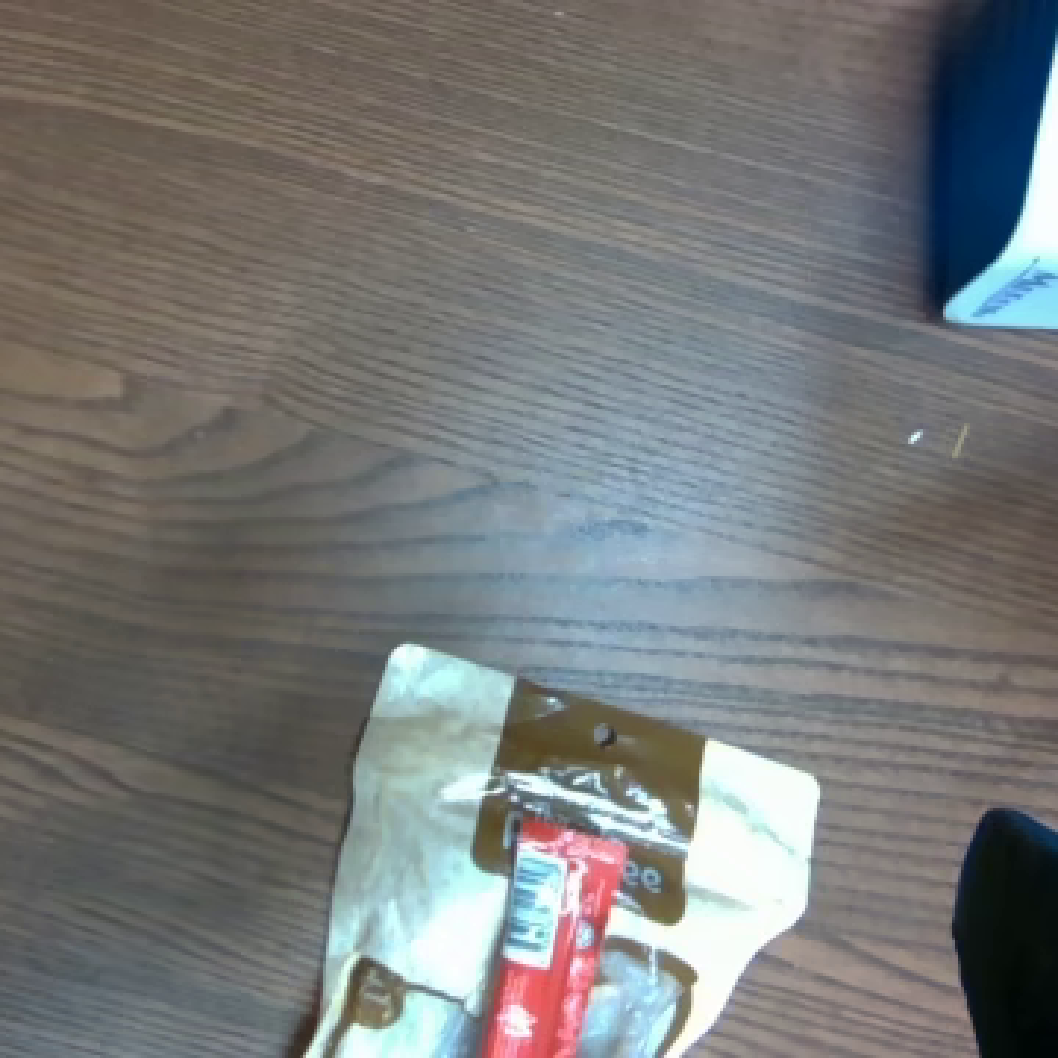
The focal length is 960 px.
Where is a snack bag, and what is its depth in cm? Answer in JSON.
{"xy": [509, 774], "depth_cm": 31.3}
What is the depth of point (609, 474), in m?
0.334
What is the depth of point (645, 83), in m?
0.340
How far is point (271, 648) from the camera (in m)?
0.330
